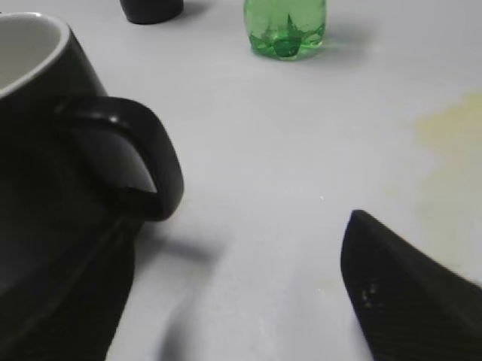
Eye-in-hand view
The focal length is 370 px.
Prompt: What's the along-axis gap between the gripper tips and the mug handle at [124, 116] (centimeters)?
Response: ~1.0 cm

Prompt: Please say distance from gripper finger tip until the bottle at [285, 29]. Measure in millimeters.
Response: ~187 mm

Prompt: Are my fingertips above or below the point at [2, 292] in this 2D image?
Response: Above

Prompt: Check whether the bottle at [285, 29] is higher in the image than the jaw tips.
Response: Yes

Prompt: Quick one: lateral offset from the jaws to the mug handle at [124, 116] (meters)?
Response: Left 0.034 m

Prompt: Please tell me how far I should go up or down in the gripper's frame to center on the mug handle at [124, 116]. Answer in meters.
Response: Up 0.041 m

